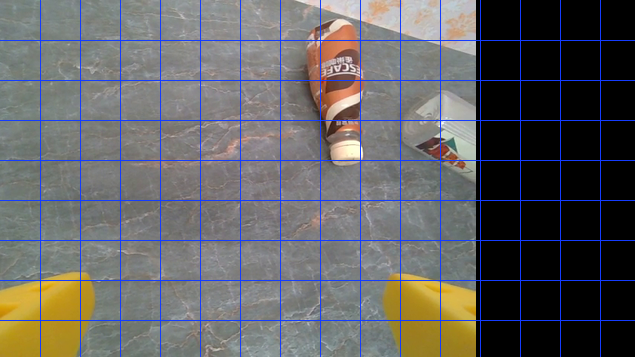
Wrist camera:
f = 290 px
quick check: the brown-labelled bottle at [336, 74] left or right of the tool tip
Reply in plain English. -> Right, judging by the image.
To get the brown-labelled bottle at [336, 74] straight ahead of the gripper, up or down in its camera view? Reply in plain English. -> That's a move up.
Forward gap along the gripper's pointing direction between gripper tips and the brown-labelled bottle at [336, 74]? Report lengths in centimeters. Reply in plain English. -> 26.3 centimetres more.
